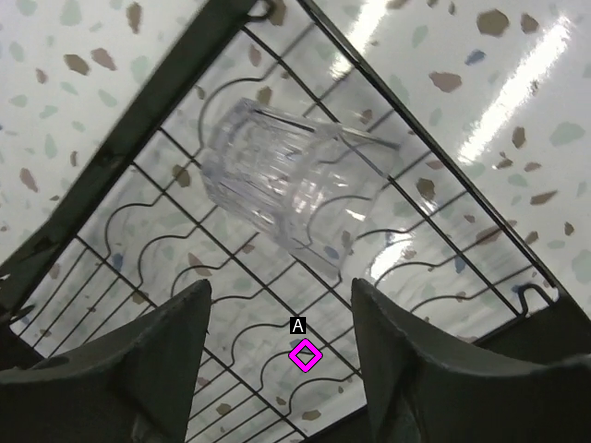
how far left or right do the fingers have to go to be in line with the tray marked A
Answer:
0.5 inches to the right
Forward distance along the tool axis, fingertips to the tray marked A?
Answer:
1.9 inches
